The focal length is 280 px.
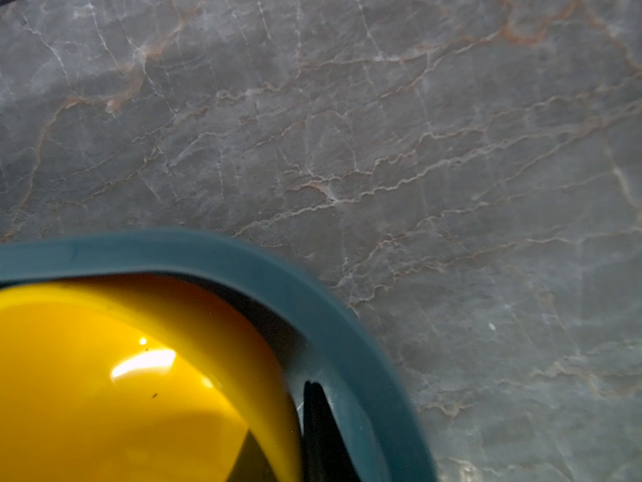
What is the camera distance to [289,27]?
11.7 centimetres

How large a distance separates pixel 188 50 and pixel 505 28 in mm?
129

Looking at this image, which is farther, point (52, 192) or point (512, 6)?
point (52, 192)

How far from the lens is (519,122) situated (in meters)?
0.111

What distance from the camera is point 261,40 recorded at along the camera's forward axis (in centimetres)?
11.8

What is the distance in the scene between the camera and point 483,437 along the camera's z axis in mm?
120

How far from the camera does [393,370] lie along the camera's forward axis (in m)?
0.121

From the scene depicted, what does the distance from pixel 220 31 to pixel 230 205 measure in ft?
0.238

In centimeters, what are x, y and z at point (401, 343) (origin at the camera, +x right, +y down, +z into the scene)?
(3.3, 4.0, 12.0)

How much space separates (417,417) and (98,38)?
0.221m

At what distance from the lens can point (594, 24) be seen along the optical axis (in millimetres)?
107

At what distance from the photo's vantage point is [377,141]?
0.116 metres

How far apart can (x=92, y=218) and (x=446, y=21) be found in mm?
180

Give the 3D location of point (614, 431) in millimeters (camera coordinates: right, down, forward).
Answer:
(106, 65, 115)

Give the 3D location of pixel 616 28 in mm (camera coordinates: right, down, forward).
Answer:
(100, -68, 107)

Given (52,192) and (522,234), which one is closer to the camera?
(522,234)

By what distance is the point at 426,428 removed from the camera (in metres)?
0.121

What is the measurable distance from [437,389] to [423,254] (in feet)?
0.170

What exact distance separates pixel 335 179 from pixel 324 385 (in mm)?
80

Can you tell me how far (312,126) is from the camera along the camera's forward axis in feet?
0.389
